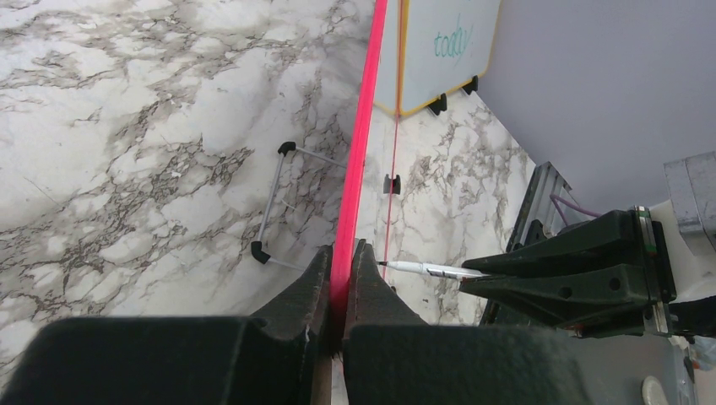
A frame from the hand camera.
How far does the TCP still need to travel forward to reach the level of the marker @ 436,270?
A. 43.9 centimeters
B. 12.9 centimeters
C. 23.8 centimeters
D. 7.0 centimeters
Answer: D. 7.0 centimeters
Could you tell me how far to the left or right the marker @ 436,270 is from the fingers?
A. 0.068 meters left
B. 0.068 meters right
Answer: B. 0.068 meters right
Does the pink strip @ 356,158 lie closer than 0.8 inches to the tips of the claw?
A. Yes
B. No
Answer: B. No
